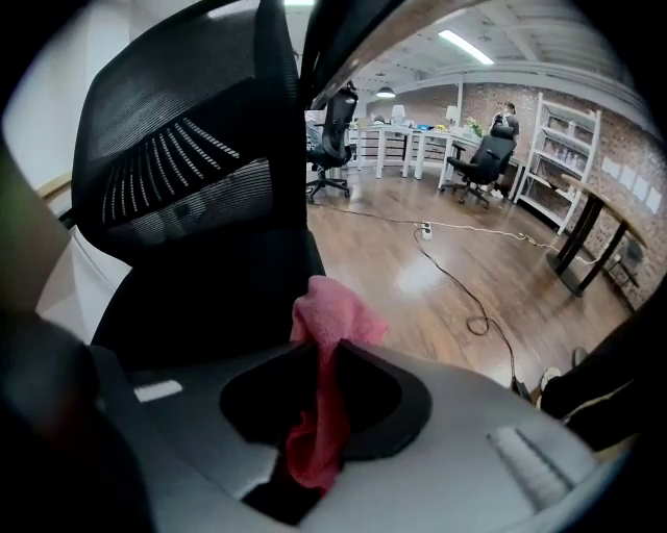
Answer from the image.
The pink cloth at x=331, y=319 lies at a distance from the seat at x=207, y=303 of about 6.4 inches.
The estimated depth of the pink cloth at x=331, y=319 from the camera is 4.3 inches.
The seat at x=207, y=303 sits 6.5 inches from the camera.
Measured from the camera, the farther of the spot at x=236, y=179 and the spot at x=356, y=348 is the spot at x=236, y=179.
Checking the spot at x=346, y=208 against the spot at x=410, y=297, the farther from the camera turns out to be the spot at x=346, y=208.
